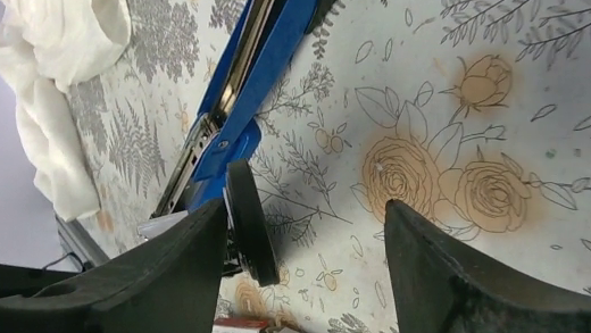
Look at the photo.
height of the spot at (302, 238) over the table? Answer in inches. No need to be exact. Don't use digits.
Zero inches
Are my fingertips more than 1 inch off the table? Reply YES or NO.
YES
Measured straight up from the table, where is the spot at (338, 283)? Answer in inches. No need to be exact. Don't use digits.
Zero inches
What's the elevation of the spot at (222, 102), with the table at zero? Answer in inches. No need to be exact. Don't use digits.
One inch
